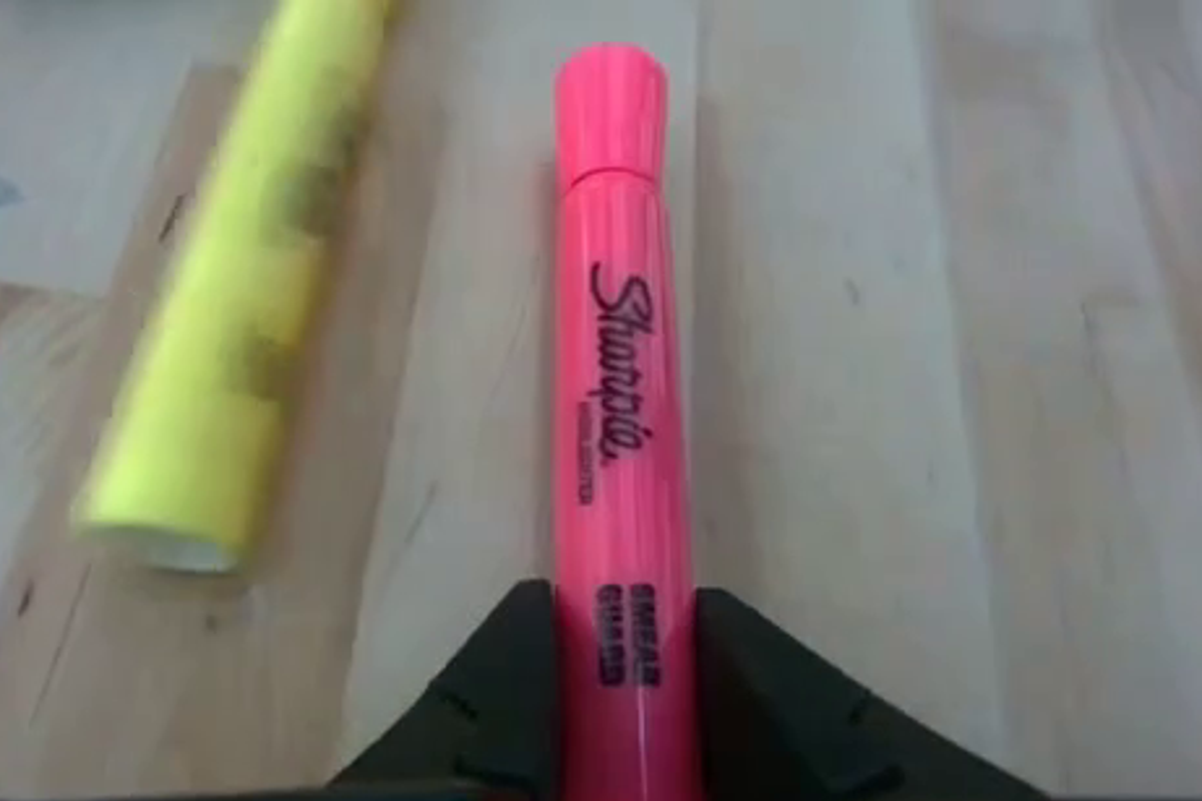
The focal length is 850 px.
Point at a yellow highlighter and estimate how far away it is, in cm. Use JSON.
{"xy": [170, 499], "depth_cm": 9.2}
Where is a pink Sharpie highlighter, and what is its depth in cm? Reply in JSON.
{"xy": [634, 799], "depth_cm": 8.9}
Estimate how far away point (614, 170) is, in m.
0.121
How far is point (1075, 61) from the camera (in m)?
0.174
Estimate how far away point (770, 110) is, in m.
0.152
